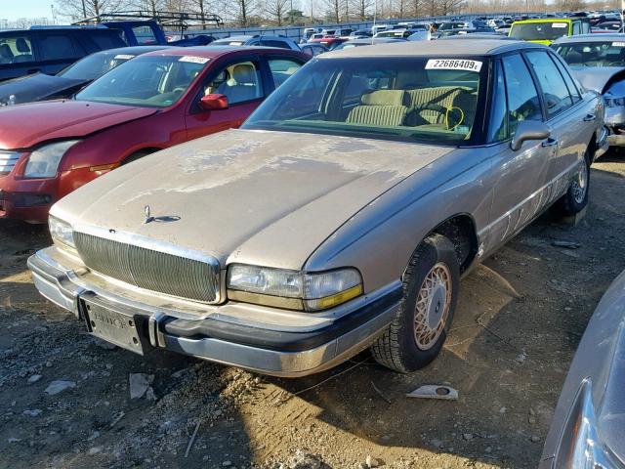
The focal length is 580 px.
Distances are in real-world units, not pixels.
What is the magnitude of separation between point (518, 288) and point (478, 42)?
1764 millimetres

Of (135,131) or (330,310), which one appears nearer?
(330,310)

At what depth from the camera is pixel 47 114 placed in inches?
203

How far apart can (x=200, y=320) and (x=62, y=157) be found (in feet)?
9.37

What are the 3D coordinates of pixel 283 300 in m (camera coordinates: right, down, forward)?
(-0.12, 0.27, 2.37)

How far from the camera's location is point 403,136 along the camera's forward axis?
11.6 feet

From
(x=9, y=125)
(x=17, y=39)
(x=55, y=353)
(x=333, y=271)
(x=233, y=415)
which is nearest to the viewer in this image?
(x=333, y=271)

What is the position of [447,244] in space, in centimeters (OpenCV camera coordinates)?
(71, 5, 306)

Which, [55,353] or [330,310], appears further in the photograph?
[55,353]

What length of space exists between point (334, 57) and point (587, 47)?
757 cm

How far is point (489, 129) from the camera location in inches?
136

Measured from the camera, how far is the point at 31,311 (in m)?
3.83

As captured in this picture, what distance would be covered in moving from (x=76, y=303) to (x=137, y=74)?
3881 millimetres

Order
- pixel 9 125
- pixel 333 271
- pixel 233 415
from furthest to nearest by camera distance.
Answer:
1. pixel 9 125
2. pixel 233 415
3. pixel 333 271

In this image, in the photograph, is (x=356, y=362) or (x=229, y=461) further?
(x=356, y=362)

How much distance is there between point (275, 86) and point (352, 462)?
4904mm

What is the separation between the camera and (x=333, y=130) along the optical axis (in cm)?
378

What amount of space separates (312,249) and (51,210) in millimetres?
1687

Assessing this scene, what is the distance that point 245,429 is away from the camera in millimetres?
2705

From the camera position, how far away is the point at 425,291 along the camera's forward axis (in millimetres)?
2959

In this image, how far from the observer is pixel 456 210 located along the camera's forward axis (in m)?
3.06

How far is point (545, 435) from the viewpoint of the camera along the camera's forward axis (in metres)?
2.62

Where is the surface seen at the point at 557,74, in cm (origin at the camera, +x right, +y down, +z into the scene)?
(201, -131, 479)
